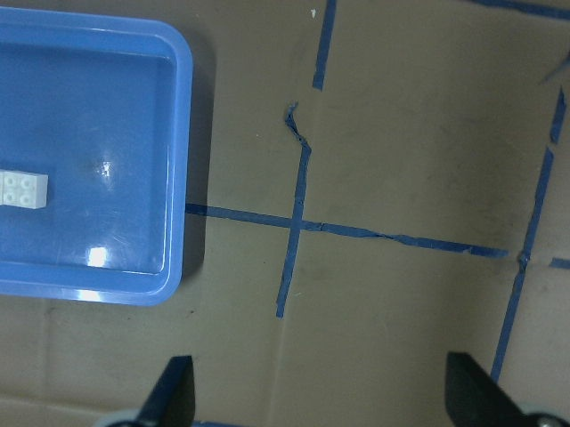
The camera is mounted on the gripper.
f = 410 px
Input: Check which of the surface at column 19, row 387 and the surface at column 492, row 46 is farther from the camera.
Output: the surface at column 19, row 387
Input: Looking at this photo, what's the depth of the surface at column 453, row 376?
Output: 138 mm
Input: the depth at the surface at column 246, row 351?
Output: 443 mm
